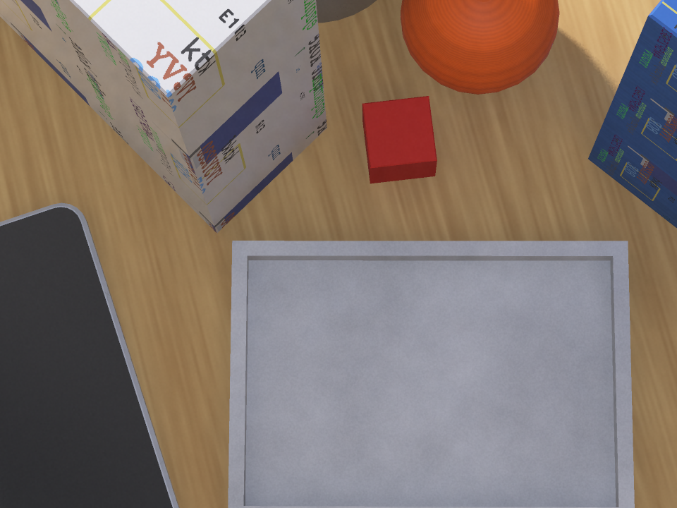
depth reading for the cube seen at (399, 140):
758 mm
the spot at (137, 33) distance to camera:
595 mm
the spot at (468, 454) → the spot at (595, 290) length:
80 mm
